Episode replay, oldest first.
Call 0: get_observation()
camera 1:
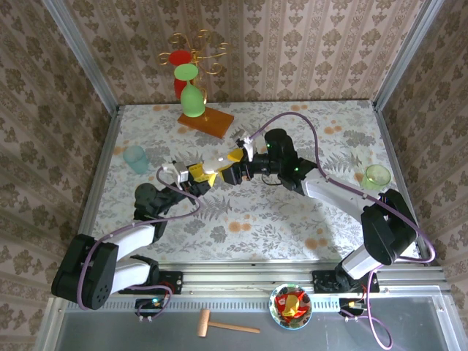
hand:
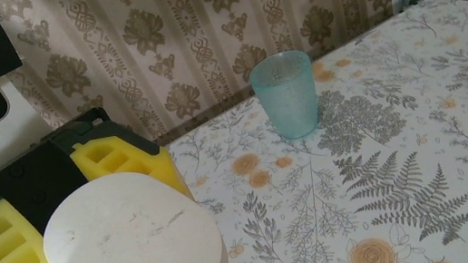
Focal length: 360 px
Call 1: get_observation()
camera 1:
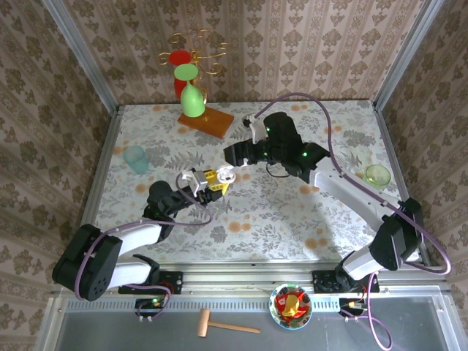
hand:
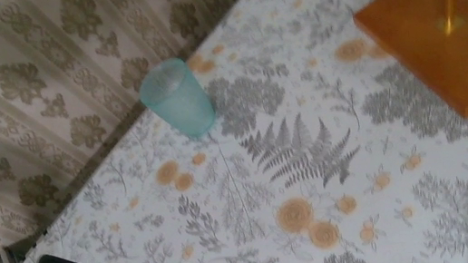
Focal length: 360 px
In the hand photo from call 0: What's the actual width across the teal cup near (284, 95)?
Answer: 70 mm.
